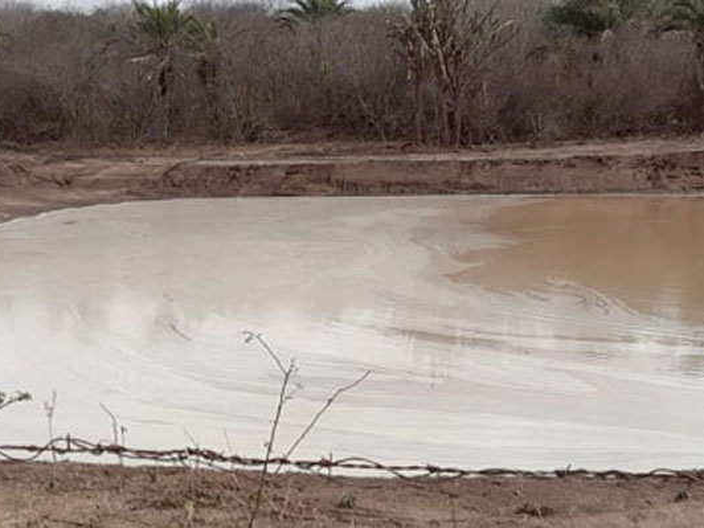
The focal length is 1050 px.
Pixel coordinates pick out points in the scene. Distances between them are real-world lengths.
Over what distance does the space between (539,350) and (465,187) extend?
11283mm

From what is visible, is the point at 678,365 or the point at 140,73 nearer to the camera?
the point at 678,365

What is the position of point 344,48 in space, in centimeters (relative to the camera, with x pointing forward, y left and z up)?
(2562, 18, 528)

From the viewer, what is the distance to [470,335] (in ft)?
26.9

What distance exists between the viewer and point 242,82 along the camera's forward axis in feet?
80.6

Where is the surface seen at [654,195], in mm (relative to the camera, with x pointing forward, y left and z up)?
(17899, -5110, 1164)

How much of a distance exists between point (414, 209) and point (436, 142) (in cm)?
598

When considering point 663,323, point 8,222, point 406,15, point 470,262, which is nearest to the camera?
point 663,323

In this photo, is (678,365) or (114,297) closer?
(678,365)

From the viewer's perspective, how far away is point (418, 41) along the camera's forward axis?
70.3 feet

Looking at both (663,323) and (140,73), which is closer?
(663,323)

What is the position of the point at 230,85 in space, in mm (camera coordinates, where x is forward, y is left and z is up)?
(24336, 2825, 4168)

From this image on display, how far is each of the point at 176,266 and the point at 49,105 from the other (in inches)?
602

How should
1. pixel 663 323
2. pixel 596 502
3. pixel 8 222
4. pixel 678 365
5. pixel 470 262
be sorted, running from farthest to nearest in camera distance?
pixel 8 222 > pixel 470 262 > pixel 663 323 > pixel 678 365 > pixel 596 502

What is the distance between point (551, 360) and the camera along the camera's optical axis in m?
7.40

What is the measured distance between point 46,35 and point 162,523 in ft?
101

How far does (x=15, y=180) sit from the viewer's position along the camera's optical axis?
18838 millimetres

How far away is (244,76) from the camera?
2475 cm

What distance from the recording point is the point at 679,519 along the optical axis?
13.3 ft

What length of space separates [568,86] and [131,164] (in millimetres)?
9728

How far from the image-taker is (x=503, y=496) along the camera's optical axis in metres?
4.40

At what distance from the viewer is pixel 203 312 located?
29.8 feet

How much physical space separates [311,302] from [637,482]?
5.13 meters
